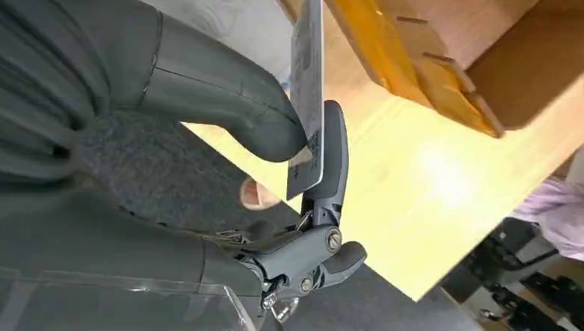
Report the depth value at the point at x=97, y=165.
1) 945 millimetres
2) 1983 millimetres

1

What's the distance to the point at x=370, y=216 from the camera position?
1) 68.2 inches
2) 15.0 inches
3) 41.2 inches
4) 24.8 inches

2

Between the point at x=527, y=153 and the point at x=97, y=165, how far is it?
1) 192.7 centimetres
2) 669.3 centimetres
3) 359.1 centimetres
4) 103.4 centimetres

4

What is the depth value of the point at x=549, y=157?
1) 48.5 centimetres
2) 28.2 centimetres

1

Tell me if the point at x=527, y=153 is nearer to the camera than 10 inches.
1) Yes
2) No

2

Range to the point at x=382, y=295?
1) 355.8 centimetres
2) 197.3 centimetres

2

